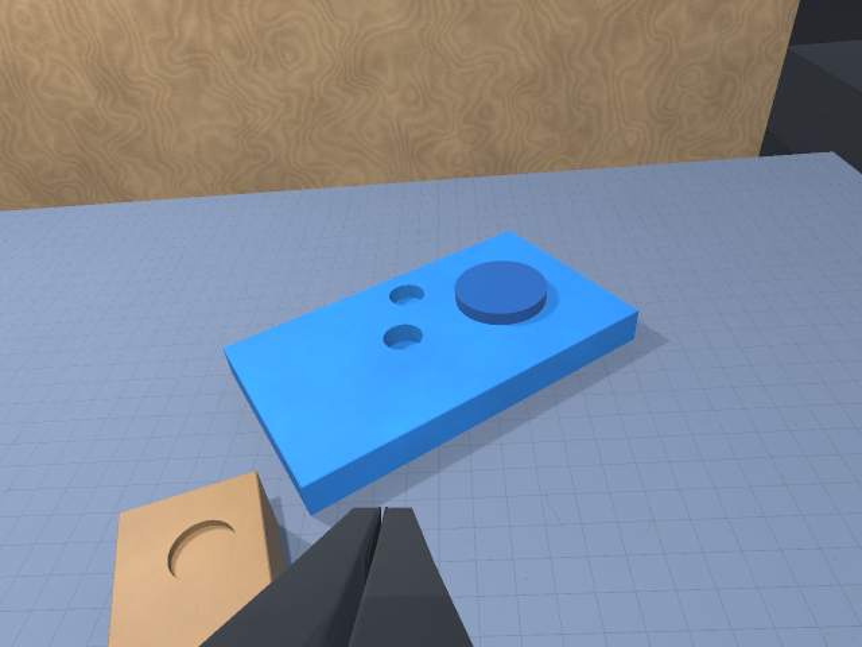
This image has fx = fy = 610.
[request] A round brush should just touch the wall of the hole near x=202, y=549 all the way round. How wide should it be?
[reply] 2.4 cm
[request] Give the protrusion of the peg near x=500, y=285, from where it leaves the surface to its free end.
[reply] 0.8 cm
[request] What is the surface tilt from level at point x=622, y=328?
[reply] 89 deg
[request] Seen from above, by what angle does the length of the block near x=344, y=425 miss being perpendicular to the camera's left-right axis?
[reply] 62 deg
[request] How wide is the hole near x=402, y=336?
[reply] 2.1 cm
